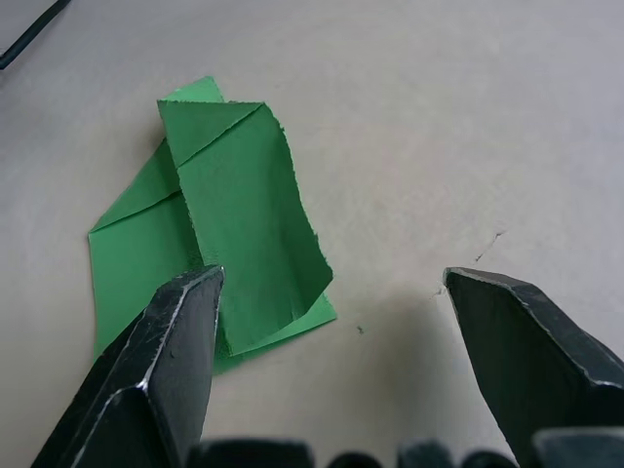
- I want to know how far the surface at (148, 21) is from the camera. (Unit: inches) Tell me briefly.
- Maybe 9.3 inches.
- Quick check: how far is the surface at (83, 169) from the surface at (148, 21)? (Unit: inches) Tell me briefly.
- The distance is about 4.7 inches.
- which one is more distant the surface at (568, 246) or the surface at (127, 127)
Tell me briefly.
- It would be the surface at (127, 127).
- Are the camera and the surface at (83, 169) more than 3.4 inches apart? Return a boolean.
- True
